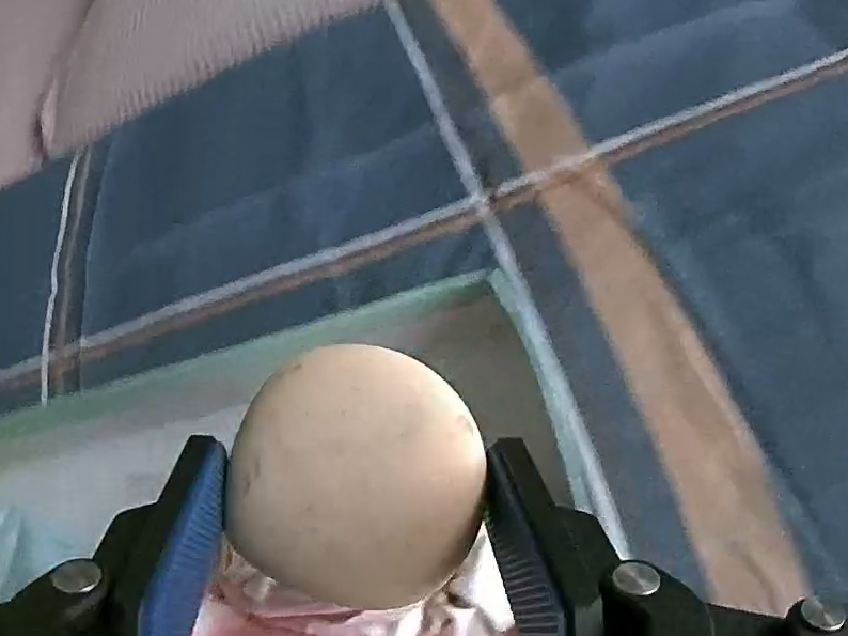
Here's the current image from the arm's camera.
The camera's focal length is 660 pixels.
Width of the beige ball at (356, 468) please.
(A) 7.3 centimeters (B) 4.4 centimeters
(B) 4.4 centimeters
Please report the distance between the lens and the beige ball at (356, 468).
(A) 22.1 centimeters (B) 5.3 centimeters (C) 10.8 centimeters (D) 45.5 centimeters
(C) 10.8 centimeters
